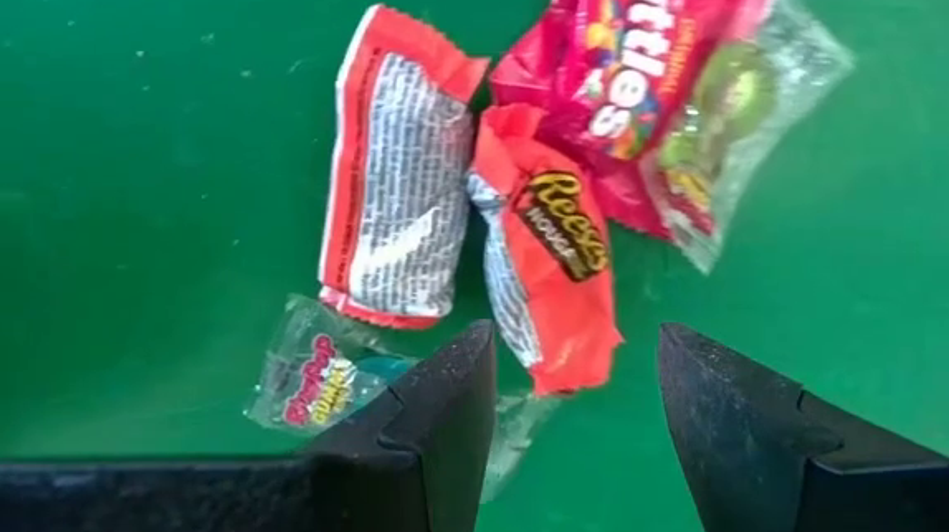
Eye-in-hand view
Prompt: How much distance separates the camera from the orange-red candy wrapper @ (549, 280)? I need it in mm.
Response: 133

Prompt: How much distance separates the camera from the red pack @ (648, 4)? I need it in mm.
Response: 132

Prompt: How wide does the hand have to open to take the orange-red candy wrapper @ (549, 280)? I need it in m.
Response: 0.031

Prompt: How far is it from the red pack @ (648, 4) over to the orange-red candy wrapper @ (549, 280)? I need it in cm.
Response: 7.3

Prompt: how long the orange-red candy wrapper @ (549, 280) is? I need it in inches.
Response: 2.9

